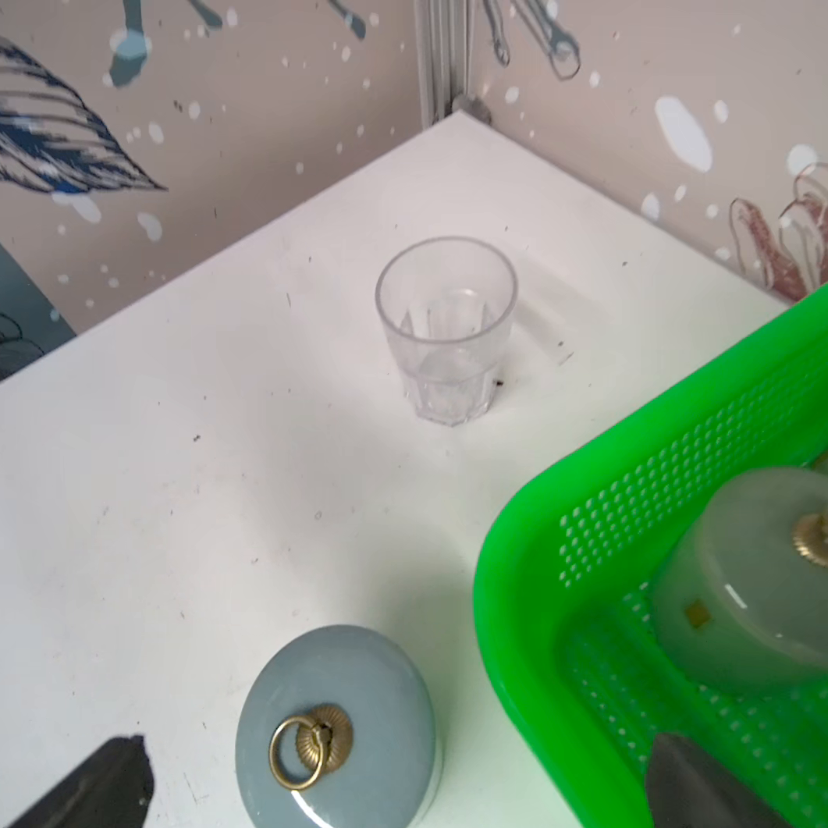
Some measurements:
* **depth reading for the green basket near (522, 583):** 23 centimetres
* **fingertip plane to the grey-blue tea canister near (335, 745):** 7 centimetres
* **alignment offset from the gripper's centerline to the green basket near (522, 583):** 5 centimetres to the right, 6 centimetres down
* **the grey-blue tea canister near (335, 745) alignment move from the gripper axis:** 2 centimetres to the left, 9 centimetres down
